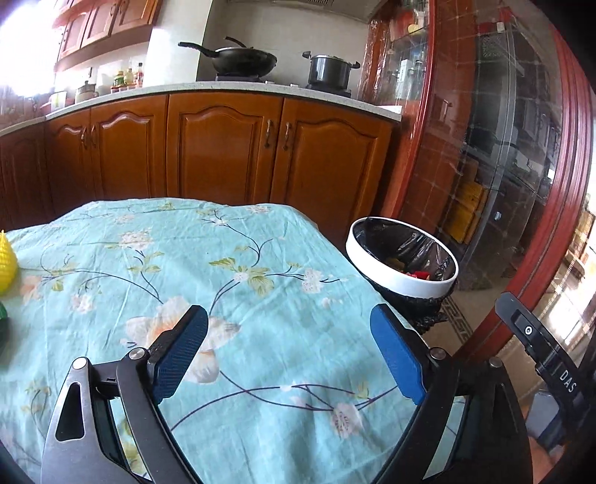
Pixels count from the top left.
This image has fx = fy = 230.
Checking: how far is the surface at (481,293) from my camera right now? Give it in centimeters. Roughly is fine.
Approximately 112cm.
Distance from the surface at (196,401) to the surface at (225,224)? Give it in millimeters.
Just about 288mm.
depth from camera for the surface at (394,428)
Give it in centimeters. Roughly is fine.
Depth: 13cm.
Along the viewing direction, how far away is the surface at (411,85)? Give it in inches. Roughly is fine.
The depth is 29in.
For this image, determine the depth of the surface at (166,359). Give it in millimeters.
Looks like 68mm.
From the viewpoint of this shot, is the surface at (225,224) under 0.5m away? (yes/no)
yes
